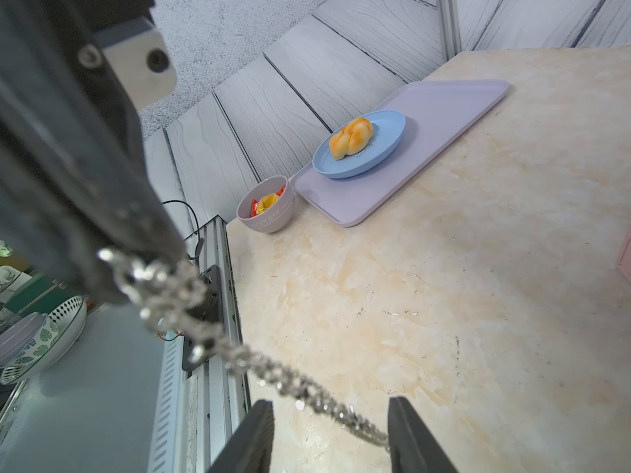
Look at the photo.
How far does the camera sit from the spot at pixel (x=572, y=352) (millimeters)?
188 mm
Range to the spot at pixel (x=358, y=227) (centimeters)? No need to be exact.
40 cm
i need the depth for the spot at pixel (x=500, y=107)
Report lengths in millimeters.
424 mm
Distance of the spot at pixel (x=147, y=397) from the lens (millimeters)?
376 mm
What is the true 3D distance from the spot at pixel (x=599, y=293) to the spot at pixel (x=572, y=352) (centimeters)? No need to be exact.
6 cm
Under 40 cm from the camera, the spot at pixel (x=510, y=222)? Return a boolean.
true
